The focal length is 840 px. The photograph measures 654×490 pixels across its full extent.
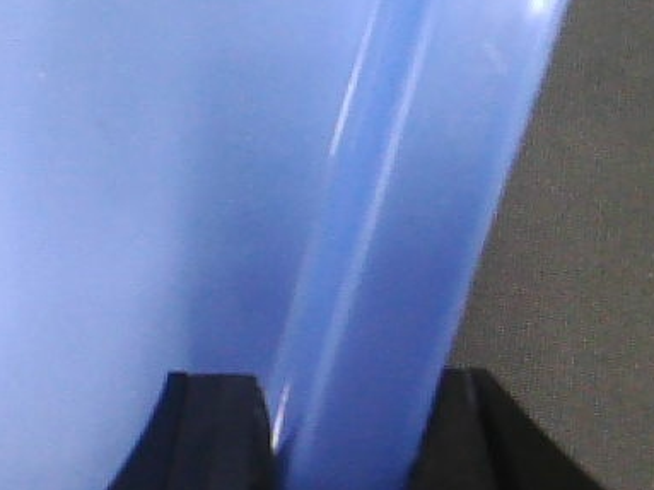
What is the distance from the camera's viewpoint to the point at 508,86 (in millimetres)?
97

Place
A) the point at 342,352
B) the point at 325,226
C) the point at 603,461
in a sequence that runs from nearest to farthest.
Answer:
1. the point at 342,352
2. the point at 325,226
3. the point at 603,461

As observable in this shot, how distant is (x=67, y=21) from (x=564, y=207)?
322mm

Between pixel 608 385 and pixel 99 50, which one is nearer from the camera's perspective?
pixel 99 50

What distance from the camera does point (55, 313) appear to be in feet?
0.475

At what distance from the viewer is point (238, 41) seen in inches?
5.23

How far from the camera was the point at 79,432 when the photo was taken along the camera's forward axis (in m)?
0.153

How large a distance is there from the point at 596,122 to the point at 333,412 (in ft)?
1.202

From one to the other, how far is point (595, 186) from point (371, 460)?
34.8 cm

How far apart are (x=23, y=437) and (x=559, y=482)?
10.3 cm

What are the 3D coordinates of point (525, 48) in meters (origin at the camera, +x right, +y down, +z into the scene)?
(0.023, -0.022, 0.096)

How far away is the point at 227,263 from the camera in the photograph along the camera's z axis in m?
0.143

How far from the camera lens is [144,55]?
0.134 m

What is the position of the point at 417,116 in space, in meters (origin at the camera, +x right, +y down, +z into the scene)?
(0.011, -0.016, 0.102)

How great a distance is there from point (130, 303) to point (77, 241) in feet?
0.045

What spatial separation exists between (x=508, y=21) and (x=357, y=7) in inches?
1.48

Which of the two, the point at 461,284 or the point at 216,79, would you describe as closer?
the point at 461,284

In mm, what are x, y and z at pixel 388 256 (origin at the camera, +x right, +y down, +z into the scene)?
(8, 1, 104)

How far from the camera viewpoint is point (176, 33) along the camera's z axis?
134mm

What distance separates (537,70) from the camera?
9.6 cm

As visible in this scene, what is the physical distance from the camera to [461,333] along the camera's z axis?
0.399 metres

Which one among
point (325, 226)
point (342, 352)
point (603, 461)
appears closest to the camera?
point (342, 352)

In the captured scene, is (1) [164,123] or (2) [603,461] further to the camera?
(2) [603,461]
